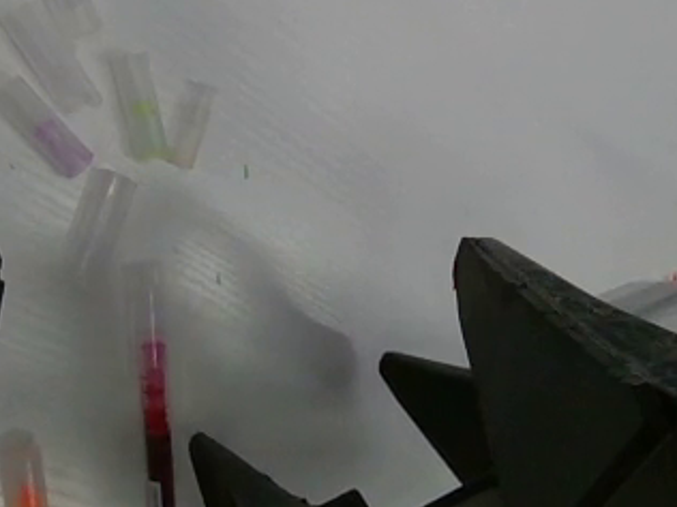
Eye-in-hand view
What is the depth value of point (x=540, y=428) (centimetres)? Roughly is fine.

11

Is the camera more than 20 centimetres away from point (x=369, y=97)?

yes

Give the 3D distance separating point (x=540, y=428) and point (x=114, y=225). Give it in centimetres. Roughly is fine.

22

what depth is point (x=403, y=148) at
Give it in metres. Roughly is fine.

0.37

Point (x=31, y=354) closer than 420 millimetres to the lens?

yes

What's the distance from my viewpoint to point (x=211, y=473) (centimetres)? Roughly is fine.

29

